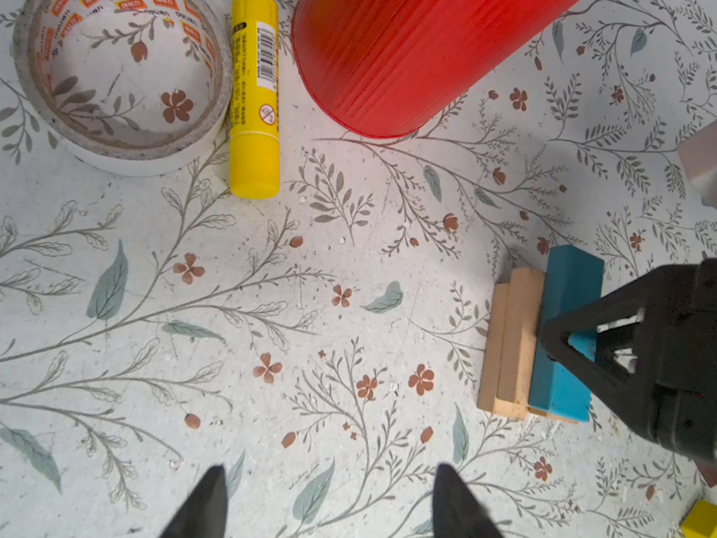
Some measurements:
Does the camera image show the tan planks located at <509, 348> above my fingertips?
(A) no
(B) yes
B
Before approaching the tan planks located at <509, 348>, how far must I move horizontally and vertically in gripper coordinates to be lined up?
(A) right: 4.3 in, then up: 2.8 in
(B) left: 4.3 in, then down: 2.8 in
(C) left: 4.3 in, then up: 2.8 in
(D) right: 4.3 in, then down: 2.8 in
D
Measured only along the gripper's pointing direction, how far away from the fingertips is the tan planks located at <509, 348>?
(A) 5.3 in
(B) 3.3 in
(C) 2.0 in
A
